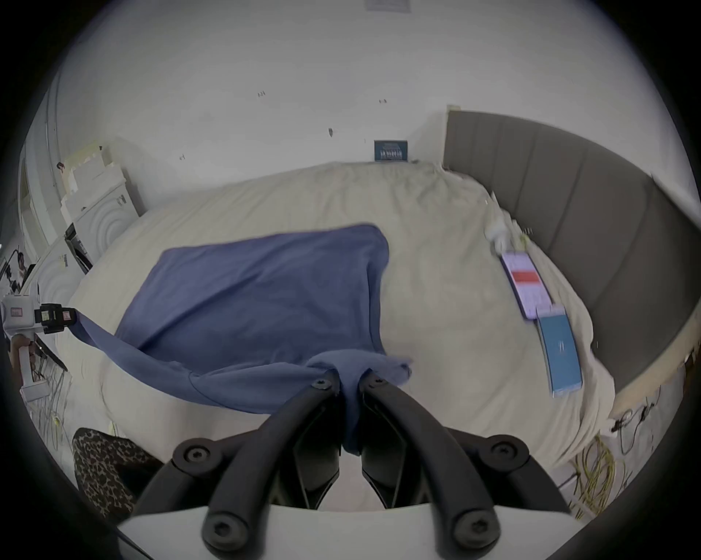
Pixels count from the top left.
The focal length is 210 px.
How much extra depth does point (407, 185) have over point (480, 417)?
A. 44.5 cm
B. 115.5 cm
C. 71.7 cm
A
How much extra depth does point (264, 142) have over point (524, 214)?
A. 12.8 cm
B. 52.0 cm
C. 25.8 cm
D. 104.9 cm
B
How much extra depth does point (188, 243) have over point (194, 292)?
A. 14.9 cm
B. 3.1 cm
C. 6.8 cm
A
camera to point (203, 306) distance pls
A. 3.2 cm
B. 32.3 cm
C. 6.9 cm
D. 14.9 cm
B
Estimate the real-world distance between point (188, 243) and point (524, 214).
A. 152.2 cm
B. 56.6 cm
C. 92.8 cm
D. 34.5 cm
C
